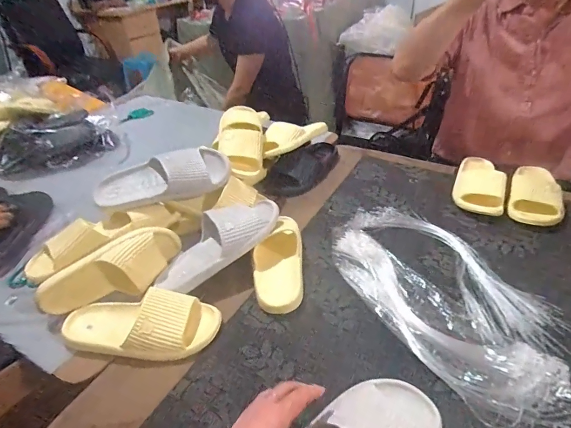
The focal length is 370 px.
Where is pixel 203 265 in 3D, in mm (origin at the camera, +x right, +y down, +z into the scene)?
(-147, 92, 659)

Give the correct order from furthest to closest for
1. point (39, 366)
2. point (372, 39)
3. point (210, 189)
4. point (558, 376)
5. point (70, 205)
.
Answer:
point (372, 39)
point (70, 205)
point (210, 189)
point (39, 366)
point (558, 376)

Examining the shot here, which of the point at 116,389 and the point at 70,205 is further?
the point at 70,205

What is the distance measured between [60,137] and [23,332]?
1.986ft

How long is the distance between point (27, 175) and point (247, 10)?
0.951m

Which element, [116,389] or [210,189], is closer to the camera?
[116,389]

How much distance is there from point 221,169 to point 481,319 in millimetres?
559

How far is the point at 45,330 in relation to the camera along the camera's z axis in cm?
62.8

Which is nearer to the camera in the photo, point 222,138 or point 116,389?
point 116,389

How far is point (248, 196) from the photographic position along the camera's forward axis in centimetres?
80.2

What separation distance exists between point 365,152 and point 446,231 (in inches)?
14.37

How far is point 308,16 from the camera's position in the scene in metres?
2.079

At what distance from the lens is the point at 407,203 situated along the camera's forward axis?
85.9 cm

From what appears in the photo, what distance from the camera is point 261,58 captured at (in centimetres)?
143.6

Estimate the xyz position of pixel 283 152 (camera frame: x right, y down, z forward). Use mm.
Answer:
(-6, -153, 921)

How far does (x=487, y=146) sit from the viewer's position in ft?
3.317

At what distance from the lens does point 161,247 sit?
0.698 meters

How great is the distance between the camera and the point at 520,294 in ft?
2.110

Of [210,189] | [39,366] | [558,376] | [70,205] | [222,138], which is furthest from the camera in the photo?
[70,205]

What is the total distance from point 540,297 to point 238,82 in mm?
1227

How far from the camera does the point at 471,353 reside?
0.553m

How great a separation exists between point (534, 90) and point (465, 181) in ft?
1.038

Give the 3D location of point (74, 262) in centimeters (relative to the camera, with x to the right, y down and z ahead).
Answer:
(-37.1, 8.6, 64.5)
